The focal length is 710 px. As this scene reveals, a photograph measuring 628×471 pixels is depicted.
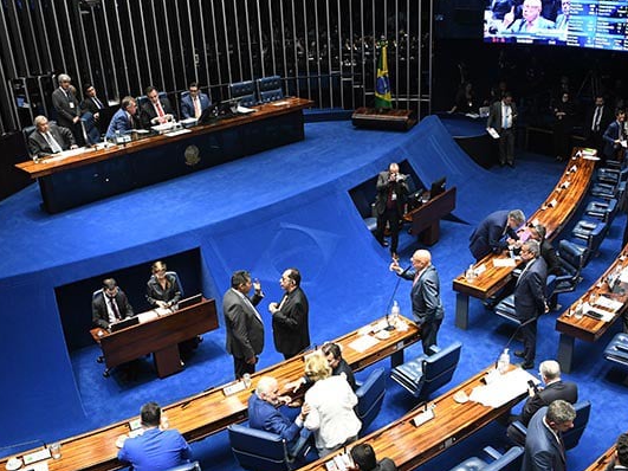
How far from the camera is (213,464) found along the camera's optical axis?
24.0ft

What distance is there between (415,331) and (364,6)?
1098 centimetres

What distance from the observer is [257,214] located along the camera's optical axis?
34.9 ft

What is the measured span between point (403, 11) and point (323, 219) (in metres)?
7.82

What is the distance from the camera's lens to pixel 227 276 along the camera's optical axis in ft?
32.8

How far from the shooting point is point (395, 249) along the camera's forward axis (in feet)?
38.1

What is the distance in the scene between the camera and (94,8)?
14434mm

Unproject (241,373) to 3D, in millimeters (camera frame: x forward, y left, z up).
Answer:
(7895, 793, -1533)

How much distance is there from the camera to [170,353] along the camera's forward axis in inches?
349

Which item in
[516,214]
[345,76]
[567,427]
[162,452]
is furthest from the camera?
[345,76]

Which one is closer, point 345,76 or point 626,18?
point 626,18

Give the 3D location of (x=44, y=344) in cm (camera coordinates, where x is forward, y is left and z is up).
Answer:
(871, 321, -131)

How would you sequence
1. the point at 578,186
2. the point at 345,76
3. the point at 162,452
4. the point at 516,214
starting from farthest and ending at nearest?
1. the point at 345,76
2. the point at 578,186
3. the point at 516,214
4. the point at 162,452

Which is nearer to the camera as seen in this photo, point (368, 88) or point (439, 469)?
point (439, 469)

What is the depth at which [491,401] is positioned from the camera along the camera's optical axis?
6.59m

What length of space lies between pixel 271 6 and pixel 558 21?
20.9 feet

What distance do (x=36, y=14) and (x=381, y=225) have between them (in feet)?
24.8

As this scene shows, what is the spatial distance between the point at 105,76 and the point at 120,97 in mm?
512

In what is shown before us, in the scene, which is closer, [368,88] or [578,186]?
[578,186]

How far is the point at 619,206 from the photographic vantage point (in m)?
11.5

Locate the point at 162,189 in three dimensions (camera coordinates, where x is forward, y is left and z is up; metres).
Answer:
(11.98, 2.49, 0.75)

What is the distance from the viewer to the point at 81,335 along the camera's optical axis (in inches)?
379

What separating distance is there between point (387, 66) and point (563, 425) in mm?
13142
